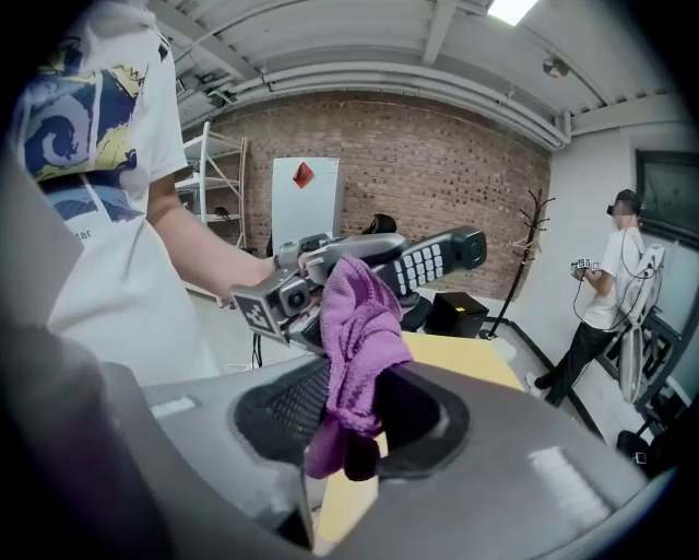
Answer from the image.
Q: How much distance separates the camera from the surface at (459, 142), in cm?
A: Around 127.9 centimetres
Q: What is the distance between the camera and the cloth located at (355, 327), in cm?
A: Around 9.9 centimetres
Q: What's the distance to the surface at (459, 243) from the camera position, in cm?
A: Around 15.6 centimetres
